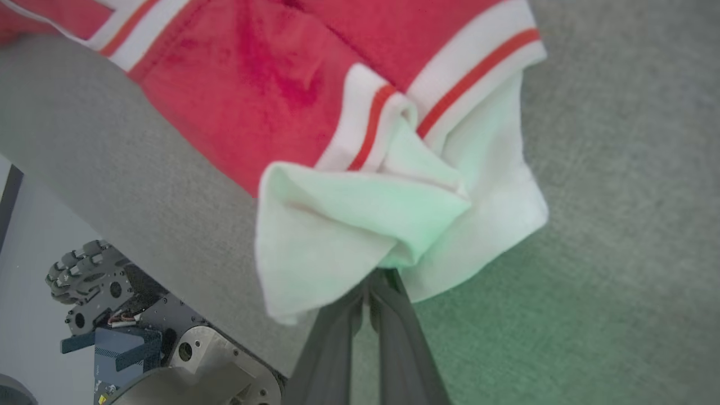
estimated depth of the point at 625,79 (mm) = 76
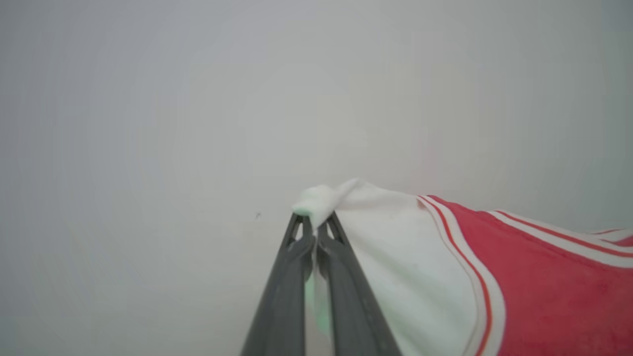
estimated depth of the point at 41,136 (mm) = 258
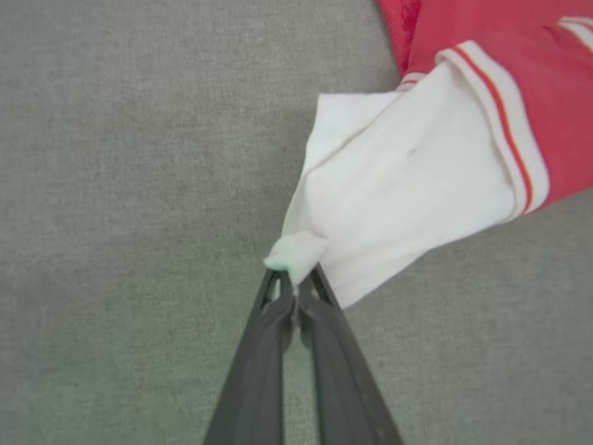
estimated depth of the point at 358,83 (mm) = 176
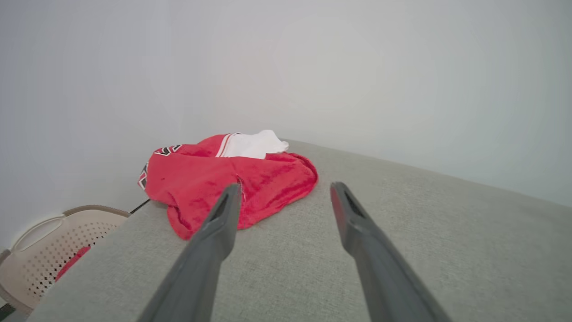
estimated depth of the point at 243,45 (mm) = 614
